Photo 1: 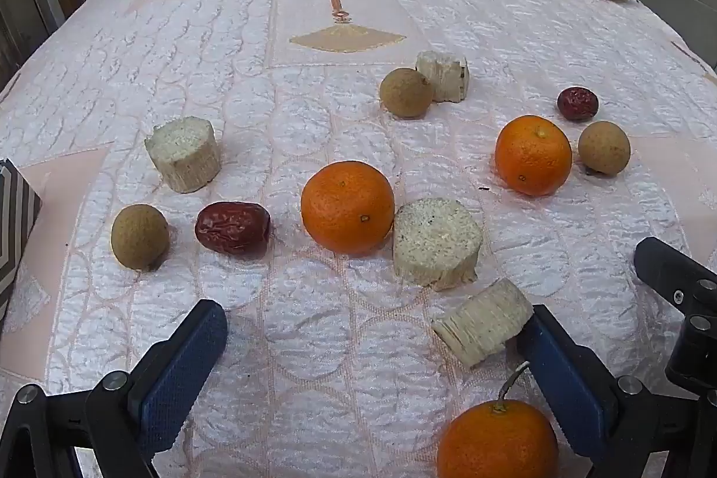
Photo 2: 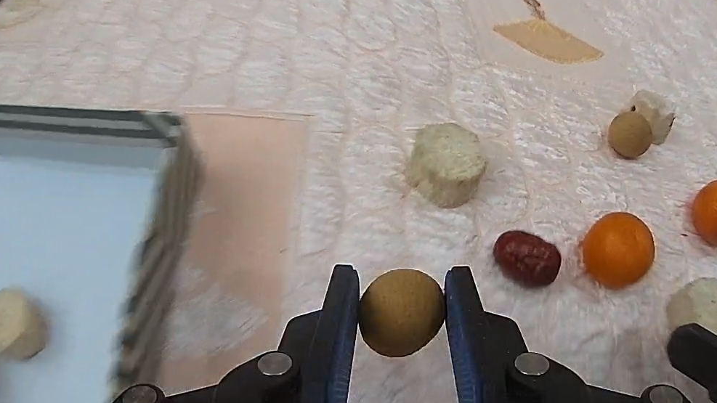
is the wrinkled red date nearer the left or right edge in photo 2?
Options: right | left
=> right
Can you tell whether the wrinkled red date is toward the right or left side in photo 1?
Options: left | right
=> left
